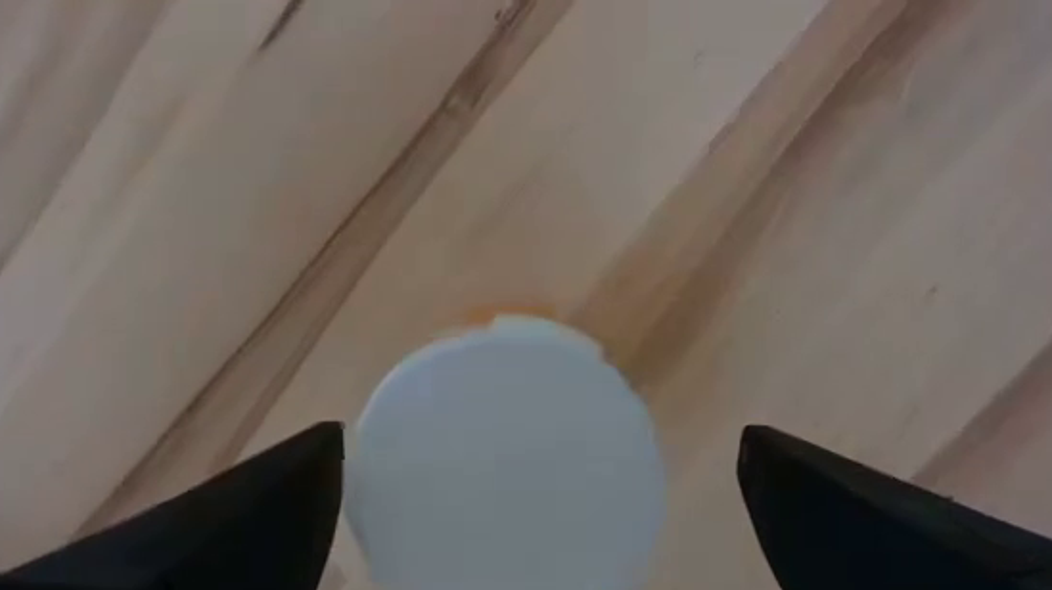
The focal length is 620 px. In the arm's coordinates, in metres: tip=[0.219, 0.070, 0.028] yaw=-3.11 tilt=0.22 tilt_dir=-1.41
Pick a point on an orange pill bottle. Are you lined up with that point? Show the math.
Orange pill bottle: at (508, 477)
Going straight down, the gripper lands at: (555, 458)
Offset right in the picture ~ -0.008 m
Offset up in the picture ~ 0.004 m
Picture right, in the arm's axes = (cos(yaw), sin(yaw)) = (cos(-3.11), sin(-3.11)) = (-1.000, -0.032)
Picture up, in the arm's axes = (-sin(yaw), cos(yaw)) = (0.032, -1.000)
Move = offset right * picture right + offset up * picture up = -0.008 * (-1.000, -0.032) + 0.004 * (0.032, -1.000) = (0.008, -0.004) m
Target = tip + move = (0.219, 0.070) + (0.008, -0.004) = (0.227, 0.066) m
Length of the move = sqrt(0.008**2 + (-0.004)**2) = 0.009 m
Lined up (within 0.02 m)? 0.009 < 0.02, so yes
